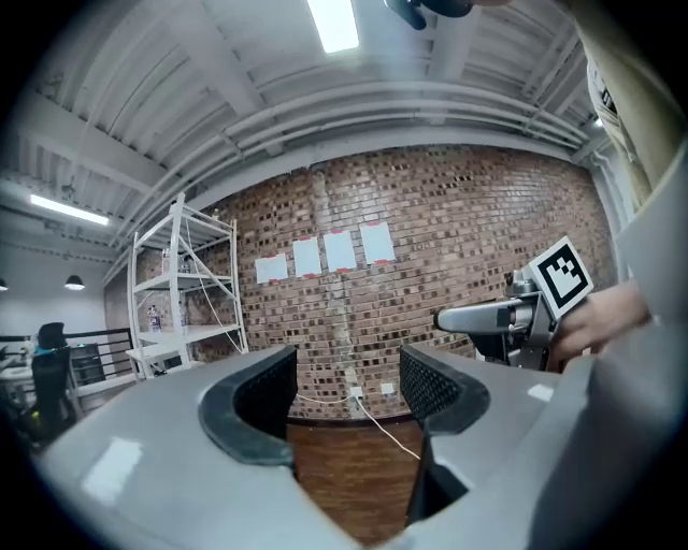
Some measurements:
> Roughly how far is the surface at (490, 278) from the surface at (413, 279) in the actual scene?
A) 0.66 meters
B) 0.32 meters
A
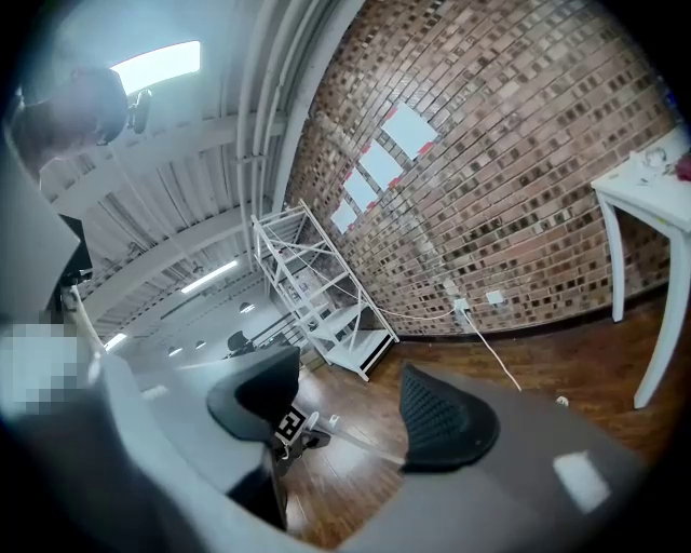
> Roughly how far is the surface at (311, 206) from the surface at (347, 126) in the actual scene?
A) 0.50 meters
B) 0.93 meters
B
